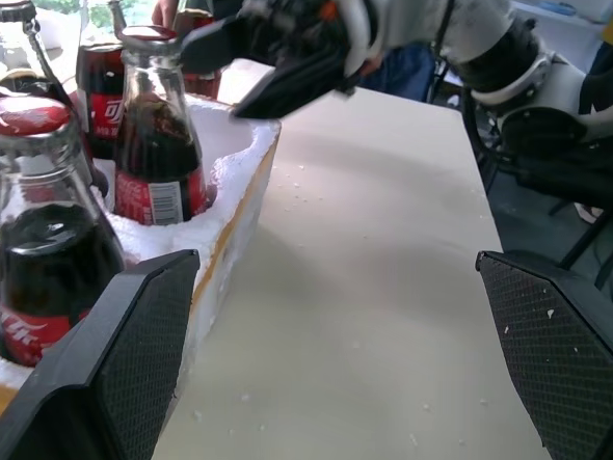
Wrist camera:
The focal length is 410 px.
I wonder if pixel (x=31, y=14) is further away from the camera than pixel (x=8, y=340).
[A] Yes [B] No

[A] Yes

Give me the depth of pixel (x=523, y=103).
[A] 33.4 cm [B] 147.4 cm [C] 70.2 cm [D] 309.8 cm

[A] 33.4 cm

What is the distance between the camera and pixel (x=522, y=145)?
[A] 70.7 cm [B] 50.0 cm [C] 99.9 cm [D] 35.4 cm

[D] 35.4 cm

